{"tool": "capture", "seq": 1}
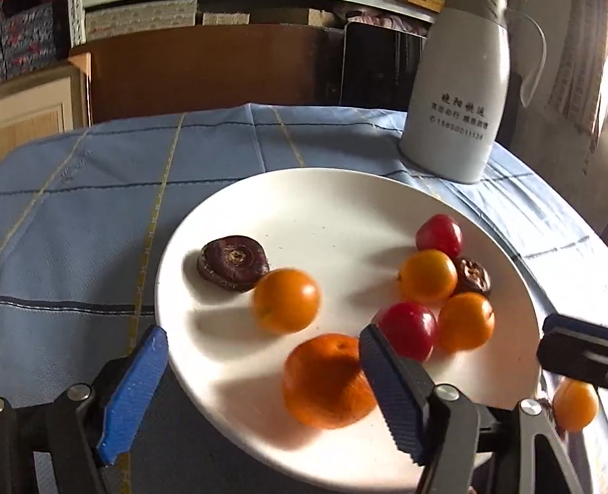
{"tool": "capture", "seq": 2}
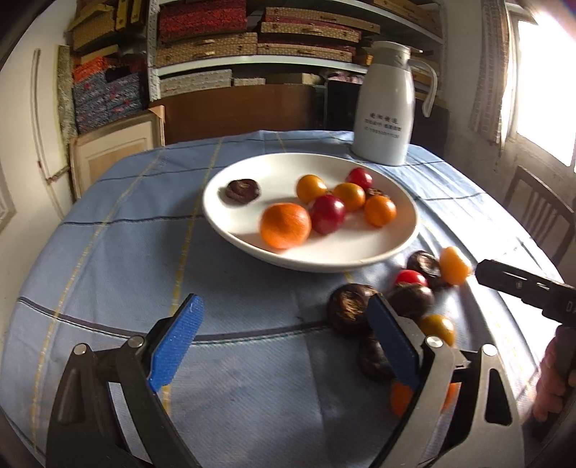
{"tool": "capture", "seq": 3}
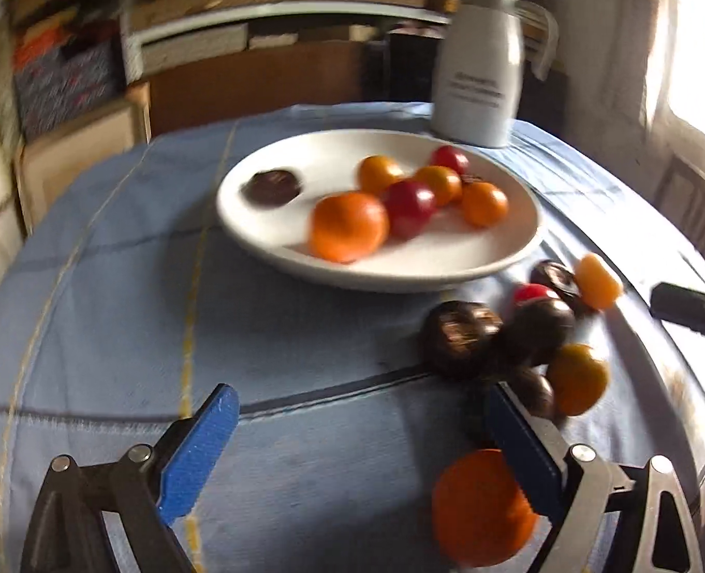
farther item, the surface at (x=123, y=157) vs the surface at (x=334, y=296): The surface at (x=123, y=157).
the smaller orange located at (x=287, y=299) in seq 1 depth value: 15.5 cm.
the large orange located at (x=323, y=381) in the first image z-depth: 11.7 cm.
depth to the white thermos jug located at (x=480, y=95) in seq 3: 38.1 cm.
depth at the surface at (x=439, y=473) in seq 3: 11.6 cm.
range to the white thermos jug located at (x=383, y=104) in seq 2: 37.5 cm.
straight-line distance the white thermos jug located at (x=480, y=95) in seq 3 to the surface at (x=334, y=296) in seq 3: 39.8 cm.
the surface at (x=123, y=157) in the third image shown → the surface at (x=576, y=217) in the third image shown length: 69.4 cm.
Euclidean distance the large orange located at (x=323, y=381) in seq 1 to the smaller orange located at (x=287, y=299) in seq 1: 4.9 cm.
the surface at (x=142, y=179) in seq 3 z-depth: 34.1 cm.
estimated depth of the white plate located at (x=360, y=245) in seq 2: 22.3 cm.
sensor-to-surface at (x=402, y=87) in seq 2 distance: 34.5 cm.
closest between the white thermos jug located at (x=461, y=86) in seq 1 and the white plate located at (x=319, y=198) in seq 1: The white plate.
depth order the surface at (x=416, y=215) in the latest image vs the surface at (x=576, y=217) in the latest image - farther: The surface at (x=576, y=217) in the latest image.
